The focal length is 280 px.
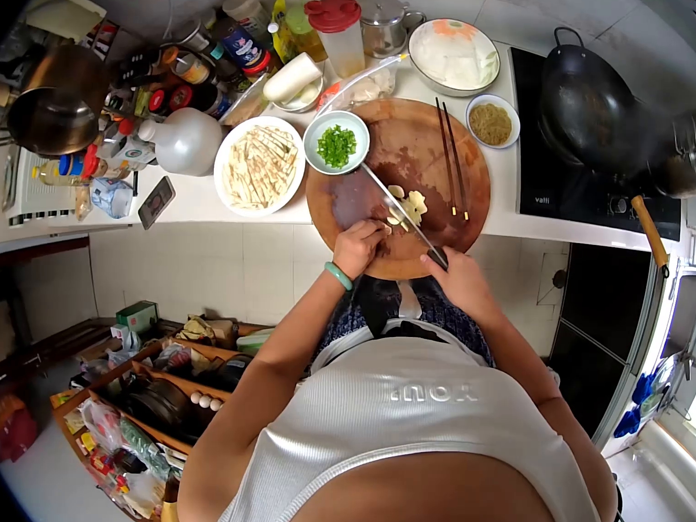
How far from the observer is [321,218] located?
0.561 metres

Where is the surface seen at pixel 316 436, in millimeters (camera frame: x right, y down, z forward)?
(-28, 140, 193)

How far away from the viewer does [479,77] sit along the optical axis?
485mm

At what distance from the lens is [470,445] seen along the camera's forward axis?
0.175 metres

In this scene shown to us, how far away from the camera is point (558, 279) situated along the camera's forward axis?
1.341 metres

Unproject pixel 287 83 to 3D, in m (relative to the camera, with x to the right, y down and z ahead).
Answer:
(-0.133, -0.363, 0.488)

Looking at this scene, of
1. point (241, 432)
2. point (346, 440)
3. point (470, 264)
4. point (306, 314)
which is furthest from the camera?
point (306, 314)

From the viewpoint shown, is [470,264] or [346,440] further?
[470,264]

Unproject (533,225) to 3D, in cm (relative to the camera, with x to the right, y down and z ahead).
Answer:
(43.8, -8.4, 56.2)

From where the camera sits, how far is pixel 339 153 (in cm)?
51.7

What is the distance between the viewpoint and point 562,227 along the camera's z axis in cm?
55.3

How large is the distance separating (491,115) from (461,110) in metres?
0.071

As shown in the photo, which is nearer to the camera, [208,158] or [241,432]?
[241,432]

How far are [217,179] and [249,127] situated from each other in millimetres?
134

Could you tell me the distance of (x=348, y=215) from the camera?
0.553m

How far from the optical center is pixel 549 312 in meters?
1.379

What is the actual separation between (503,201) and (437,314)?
0.337m

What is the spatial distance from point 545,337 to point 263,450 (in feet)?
5.973

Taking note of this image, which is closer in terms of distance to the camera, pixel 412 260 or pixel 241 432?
pixel 241 432

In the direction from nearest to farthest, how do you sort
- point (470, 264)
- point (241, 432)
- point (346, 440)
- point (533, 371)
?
point (346, 440), point (241, 432), point (533, 371), point (470, 264)

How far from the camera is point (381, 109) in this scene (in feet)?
1.671

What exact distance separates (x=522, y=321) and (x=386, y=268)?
137.3cm

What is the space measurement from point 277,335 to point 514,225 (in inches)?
21.93
